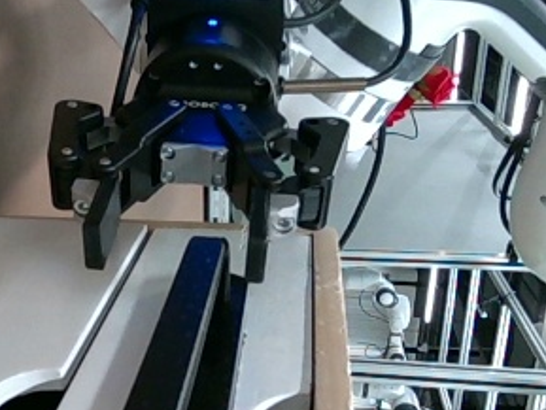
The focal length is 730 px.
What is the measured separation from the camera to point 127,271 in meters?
0.325

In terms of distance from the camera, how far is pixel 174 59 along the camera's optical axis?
1.120 ft

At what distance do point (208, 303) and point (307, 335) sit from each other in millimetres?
58

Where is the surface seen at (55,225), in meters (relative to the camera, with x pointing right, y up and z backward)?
(-0.113, -0.011, -0.369)

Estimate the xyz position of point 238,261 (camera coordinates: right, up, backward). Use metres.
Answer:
(-0.016, -0.026, -0.331)

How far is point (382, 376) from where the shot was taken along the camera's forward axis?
1.507 meters

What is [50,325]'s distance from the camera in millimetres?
271

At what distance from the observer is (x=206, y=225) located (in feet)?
1.226

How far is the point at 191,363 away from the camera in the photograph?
0.647ft

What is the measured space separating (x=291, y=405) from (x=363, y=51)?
313 mm

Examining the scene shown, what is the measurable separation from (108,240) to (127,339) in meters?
0.066

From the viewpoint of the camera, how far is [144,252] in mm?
340

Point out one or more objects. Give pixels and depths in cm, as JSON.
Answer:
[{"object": "bar", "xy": [180, 333], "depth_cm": 21.2}]

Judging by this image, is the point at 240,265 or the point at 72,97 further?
the point at 72,97

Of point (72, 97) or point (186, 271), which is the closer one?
point (186, 271)

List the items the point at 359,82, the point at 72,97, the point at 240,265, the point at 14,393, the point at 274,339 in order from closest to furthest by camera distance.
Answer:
the point at 14,393, the point at 274,339, the point at 240,265, the point at 359,82, the point at 72,97

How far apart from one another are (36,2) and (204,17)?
21.7cm

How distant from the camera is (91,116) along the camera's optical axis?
0.344m
